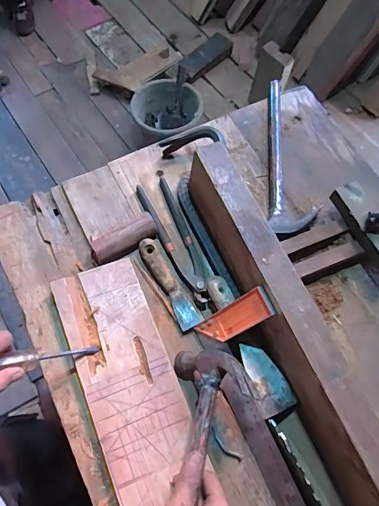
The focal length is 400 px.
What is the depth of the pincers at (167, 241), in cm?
62.5
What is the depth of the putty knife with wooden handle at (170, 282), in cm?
60.0
